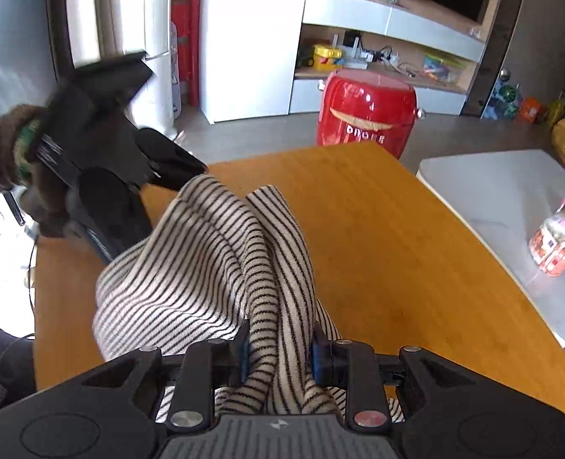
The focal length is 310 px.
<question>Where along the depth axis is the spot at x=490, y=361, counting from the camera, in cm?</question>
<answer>24.7 cm</answer>
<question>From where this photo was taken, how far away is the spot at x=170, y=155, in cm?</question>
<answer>25.7 cm</answer>
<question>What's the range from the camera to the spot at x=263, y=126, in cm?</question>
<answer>160.0 cm</answer>
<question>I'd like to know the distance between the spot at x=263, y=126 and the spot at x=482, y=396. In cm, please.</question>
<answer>166.2 cm</answer>
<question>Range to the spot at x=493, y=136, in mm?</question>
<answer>2234 mm</answer>
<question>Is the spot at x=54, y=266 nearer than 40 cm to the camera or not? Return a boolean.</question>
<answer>True</answer>
